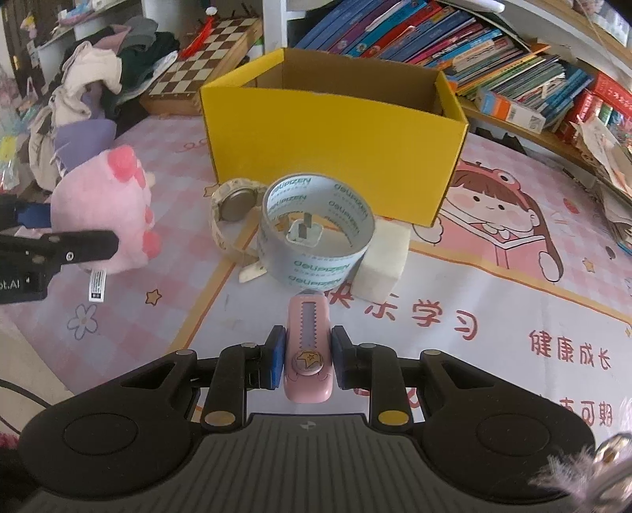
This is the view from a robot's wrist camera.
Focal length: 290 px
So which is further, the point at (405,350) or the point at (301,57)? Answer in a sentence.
Between the point at (405,350) and the point at (301,57), the object deeper in the scene is the point at (301,57).

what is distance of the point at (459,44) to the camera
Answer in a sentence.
The point at (459,44) has a depth from the camera of 392 millimetres.

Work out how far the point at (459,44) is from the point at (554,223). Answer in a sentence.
The real-world distance between the point at (459,44) and the point at (554,223) is approximately 378 millimetres.

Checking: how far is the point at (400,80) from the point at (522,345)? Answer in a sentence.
The real-world distance between the point at (400,80) and the point at (522,345) is approximately 367 millimetres.

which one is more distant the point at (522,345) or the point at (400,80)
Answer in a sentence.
In terms of distance to the camera, between the point at (522,345) and the point at (400,80) the larger belongs to the point at (400,80).

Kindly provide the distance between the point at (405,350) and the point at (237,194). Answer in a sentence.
The vector from the point at (405,350) to the point at (237,194) has a length of 189 millimetres.

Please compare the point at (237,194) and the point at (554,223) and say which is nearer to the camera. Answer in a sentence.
Weighing the point at (237,194) against the point at (554,223) for camera distance, the nearer is the point at (237,194).

